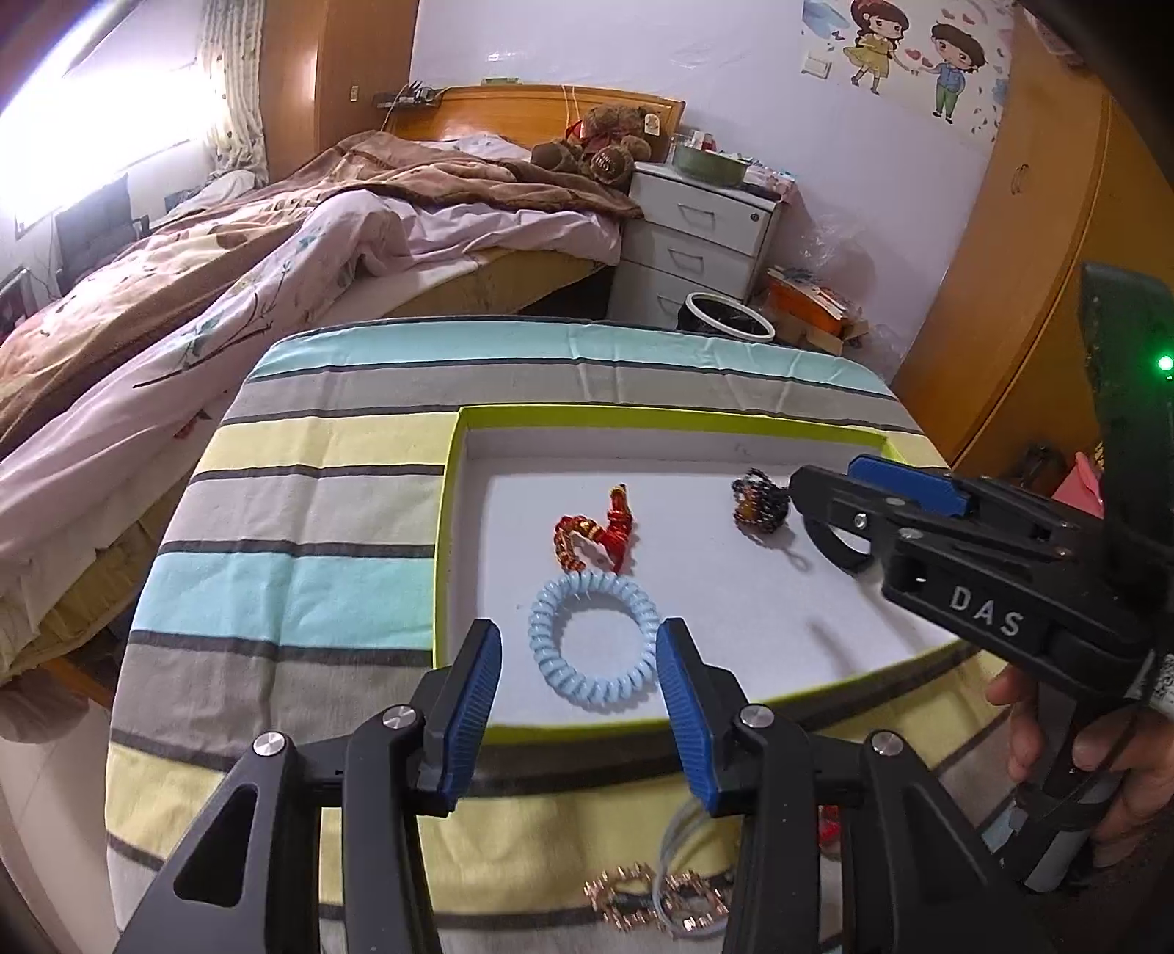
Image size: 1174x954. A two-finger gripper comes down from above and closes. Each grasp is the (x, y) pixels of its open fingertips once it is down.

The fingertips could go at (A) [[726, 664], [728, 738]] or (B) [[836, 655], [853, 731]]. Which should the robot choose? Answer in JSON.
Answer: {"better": "B", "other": "off_balance"}

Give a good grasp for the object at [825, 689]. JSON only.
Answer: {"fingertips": [[842, 666], [858, 715]]}

